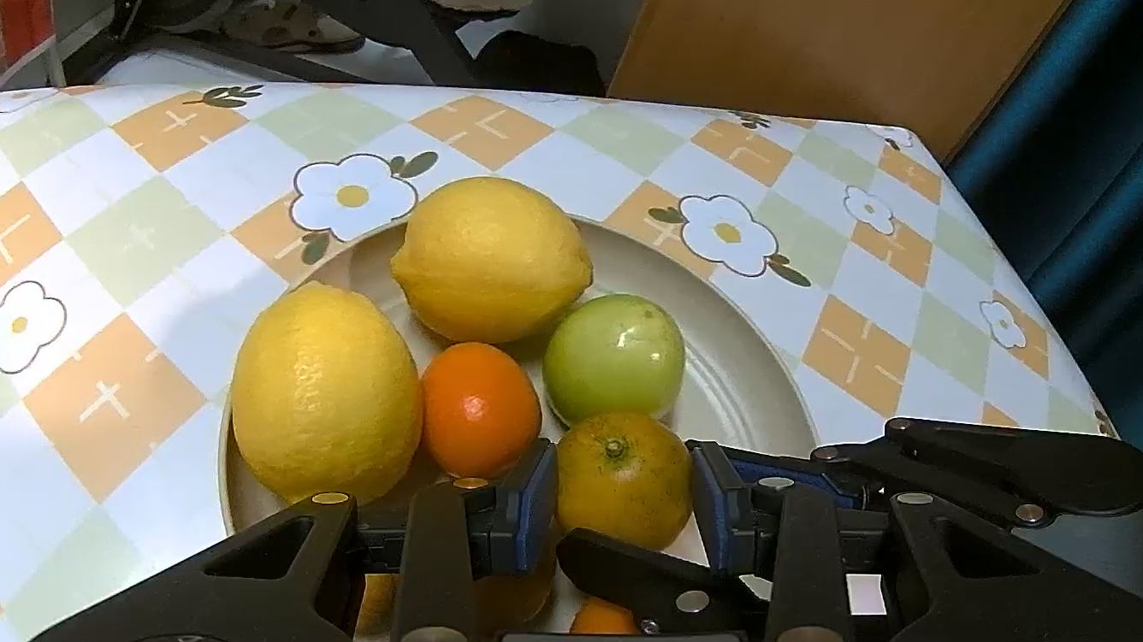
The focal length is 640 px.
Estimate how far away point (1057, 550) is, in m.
0.114
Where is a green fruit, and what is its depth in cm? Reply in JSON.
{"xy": [614, 359], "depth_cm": 19.4}
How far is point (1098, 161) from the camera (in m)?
0.422
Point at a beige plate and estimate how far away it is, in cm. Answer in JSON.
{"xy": [747, 343], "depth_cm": 24.5}
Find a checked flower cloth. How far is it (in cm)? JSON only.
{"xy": [123, 206], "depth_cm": 21.2}
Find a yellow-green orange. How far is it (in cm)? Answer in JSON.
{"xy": [624, 478], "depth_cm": 16.4}
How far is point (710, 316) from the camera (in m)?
0.251
